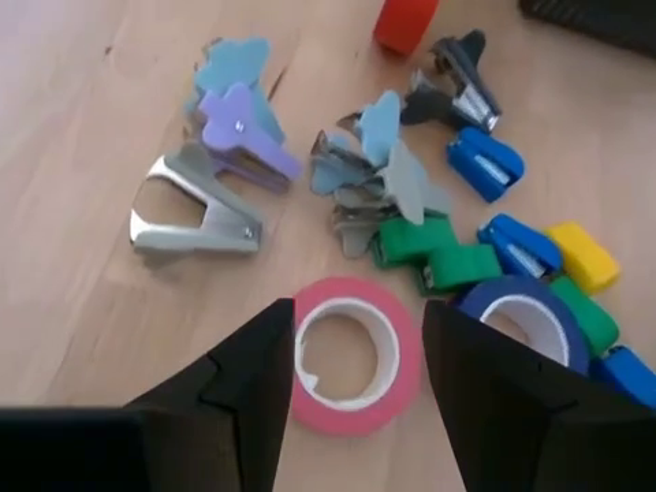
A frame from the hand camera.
[request] Considering only the image, should the blue tape roll seen at (530, 317) be slid left or right to align with the gripper?
a. left
b. right
[reply] a.
[request] Which side of the image would the blue tape roll seen at (530, 317) move toward on its way to the pink tape roll seen at (350, 413), the left or the right?
a. right
b. left
[reply] b.
[request] Starting from the pink tape roll seen at (350, 413), which way in the image do you go to reach the blue tape roll seen at (530, 317): up or down?
a. up
b. down
[reply] a.
